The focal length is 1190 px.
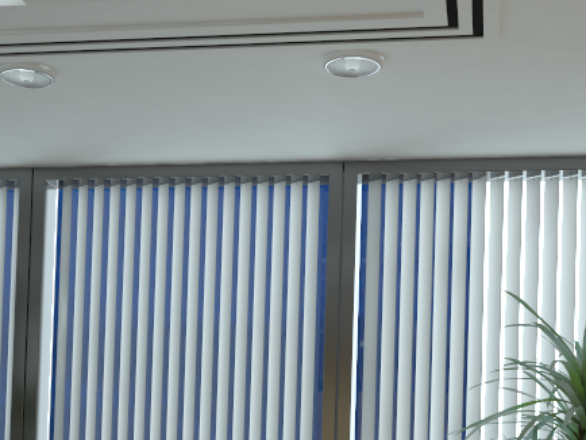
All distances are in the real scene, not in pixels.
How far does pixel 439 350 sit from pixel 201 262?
1.23 m

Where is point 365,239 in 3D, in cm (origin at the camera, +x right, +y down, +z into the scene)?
(34, 10, 573)

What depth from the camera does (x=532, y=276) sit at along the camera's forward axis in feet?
18.1

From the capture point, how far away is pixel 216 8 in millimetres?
4028

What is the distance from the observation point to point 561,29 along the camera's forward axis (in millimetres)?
4122

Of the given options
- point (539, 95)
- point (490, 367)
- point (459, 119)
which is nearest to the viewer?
point (539, 95)

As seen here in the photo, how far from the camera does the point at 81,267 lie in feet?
19.3

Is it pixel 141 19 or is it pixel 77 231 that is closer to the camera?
pixel 141 19

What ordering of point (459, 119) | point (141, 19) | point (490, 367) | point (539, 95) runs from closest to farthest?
point (141, 19) → point (539, 95) → point (459, 119) → point (490, 367)

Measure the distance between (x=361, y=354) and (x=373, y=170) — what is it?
845 mm

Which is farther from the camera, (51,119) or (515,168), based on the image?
(515,168)

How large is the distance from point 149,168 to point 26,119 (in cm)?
78

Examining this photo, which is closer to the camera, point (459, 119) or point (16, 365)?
point (459, 119)

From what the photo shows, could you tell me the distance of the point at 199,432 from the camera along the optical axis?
18.5 feet

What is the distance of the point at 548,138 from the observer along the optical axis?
5.26 metres

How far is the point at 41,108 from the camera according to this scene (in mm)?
5052

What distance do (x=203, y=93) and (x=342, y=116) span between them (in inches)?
23.7

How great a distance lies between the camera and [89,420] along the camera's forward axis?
224 inches

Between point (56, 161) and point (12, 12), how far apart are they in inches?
69.5

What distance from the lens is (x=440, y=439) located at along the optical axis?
17.7ft

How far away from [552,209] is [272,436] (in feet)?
5.43

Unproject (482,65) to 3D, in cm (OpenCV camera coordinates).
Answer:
(68, -54, 446)

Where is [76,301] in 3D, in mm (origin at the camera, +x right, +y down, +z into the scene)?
(-1064, 396, 5860)
